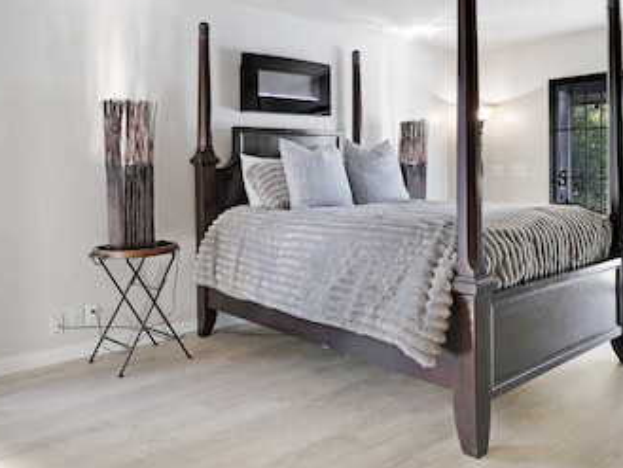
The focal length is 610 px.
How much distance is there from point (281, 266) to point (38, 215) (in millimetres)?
1462

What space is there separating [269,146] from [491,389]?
2560 millimetres

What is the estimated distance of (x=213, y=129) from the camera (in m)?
4.30

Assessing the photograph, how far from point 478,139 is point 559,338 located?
1.13m

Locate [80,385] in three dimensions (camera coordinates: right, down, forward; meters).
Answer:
(-1.22, 0.78, 3.30)

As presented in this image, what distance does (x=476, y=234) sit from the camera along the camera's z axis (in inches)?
96.3

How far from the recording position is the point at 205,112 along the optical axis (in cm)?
409

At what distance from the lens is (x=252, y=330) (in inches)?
172

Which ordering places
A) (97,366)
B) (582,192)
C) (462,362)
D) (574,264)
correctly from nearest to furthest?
(462,362) → (574,264) → (97,366) → (582,192)

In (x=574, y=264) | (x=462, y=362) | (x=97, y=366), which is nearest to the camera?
(x=462, y=362)

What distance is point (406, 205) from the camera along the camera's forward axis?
3784mm

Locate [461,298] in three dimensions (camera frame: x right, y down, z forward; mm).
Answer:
(597, 249, 2489)

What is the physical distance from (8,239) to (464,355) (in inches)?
101

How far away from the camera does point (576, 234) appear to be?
3.05 meters

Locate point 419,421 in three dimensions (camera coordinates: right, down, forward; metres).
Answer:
(0.48, 0.83, 2.84)

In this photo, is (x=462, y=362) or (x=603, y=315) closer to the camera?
(x=462, y=362)

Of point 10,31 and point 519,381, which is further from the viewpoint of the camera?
point 10,31

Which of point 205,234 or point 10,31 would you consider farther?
point 205,234

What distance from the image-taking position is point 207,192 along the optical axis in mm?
4161

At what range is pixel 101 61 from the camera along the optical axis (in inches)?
146

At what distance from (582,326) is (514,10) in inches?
107

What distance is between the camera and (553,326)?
115 inches

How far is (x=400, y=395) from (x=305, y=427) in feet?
1.96
